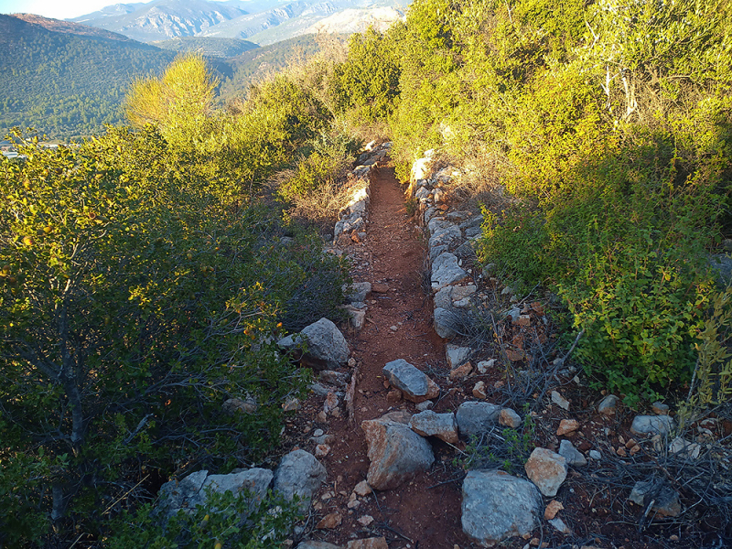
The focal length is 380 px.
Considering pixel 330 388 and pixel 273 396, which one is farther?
pixel 330 388

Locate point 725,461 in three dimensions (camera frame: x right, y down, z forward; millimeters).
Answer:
(2096, 1092, 2230)

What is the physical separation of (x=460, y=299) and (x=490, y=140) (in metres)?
4.84

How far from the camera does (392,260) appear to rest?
762 cm

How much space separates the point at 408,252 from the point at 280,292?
410 centimetres

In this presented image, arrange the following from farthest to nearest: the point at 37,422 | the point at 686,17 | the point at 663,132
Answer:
the point at 686,17 > the point at 663,132 > the point at 37,422

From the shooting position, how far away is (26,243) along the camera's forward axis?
2137 millimetres

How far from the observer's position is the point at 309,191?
10617mm

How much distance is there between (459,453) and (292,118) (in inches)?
577

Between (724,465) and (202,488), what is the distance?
3.20 metres

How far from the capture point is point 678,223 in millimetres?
3318

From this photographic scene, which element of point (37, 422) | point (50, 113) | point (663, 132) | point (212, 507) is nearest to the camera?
point (212, 507)

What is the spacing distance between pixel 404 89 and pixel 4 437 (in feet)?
48.4

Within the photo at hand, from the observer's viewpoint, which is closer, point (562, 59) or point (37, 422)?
point (37, 422)

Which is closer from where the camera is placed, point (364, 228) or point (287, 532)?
point (287, 532)

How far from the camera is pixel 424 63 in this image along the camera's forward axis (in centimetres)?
1285

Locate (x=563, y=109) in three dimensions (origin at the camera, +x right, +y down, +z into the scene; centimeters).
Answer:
(330, -276, 639)

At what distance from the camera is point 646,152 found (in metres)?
5.02

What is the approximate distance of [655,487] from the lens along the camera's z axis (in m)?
2.25

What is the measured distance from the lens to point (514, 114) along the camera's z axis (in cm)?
763

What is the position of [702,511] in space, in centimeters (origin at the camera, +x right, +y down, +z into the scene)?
(190, 134, 216)

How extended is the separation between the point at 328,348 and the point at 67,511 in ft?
8.35

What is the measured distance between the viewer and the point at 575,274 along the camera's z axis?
385cm
